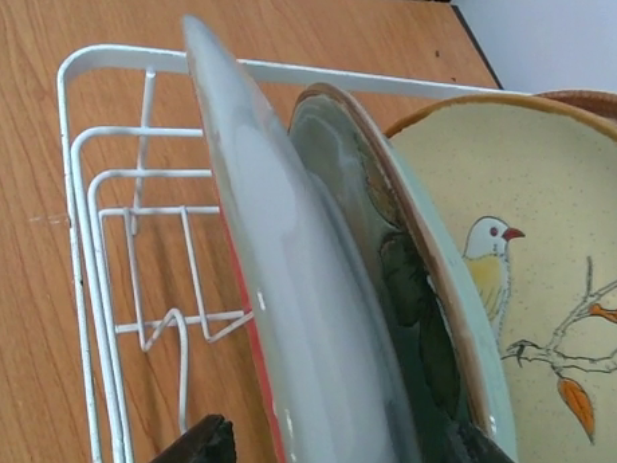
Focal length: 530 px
deeper object, pixel [66, 28] vs pixel [168, 329]:
Pixel [66, 28]
deeper object, pixel [476, 184] vs pixel [559, 392]:
Pixel [476, 184]
deeper object, pixel [546, 452] vs pixel [592, 6]:
Pixel [592, 6]
pixel [168, 329] to pixel [66, 28] straight line:
20 centimeters
pixel [444, 59] distance from lens:
49 centimeters
pixel [476, 184]–pixel [546, 452] distance:
10 centimeters
3D dist pixel [592, 6] to pixel [559, 392]:
39 centimeters
